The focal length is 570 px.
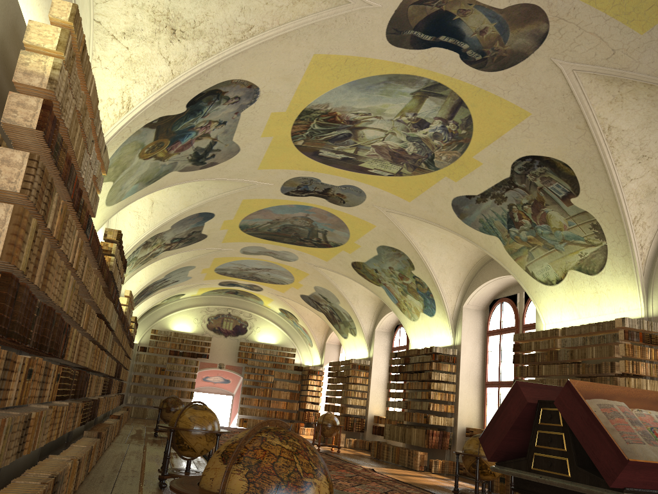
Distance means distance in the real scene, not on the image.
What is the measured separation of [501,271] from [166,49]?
39.2 feet

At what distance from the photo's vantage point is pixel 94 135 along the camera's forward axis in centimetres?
727

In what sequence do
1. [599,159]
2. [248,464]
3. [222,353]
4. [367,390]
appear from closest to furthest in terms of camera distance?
[248,464] < [599,159] < [367,390] < [222,353]

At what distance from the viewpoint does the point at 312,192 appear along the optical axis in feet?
53.7

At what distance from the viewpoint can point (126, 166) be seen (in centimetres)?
1050

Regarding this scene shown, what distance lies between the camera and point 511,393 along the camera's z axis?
5.18 m

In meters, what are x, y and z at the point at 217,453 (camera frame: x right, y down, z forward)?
(-0.73, 1.28, 3.75)

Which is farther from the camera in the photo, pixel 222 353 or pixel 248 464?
pixel 222 353

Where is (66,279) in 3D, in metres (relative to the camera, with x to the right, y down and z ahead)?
(-3.22, 0.26, 6.99)

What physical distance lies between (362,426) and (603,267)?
15228 mm

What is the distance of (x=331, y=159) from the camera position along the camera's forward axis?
46.2 ft

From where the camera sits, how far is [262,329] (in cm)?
3468

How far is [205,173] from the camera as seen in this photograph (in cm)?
1367

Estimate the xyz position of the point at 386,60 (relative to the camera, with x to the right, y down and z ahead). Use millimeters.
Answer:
(995, -3427, 9858)

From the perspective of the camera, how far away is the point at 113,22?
26.4 feet

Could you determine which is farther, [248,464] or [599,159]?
[599,159]

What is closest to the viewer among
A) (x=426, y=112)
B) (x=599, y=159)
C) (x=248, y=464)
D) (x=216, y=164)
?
(x=248, y=464)

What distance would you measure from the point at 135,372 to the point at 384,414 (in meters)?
14.9

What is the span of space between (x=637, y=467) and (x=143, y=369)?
30.6 meters

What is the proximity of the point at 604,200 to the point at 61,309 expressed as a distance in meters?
9.96

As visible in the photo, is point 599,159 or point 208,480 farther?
point 599,159

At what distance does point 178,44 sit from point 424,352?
13.3 metres

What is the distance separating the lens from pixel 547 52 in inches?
358
